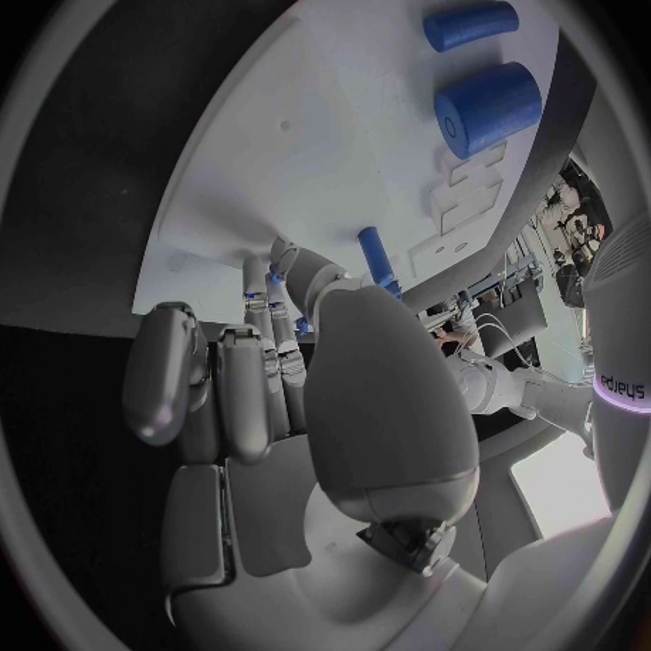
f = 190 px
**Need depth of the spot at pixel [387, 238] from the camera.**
18.5 cm

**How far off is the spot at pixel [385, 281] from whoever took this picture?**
13.4 cm

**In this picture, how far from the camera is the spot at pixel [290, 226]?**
12.5 cm

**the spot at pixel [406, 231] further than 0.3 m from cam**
No

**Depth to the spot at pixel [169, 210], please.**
7.5 cm

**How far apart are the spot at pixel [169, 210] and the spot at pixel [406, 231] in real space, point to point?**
20.5 cm

